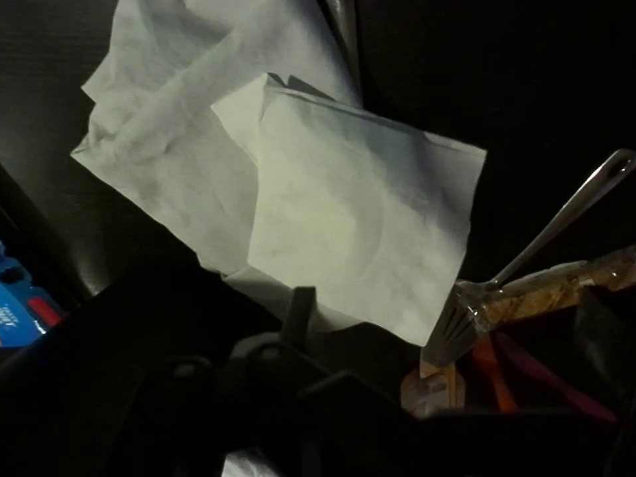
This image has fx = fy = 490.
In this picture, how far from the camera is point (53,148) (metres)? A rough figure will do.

~0.46 metres

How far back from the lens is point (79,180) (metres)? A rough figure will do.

~0.48 metres

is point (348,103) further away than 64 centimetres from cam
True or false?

false

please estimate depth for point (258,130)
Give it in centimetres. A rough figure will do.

~36 centimetres

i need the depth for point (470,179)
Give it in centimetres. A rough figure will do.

~35 centimetres

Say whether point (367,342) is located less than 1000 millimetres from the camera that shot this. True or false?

true

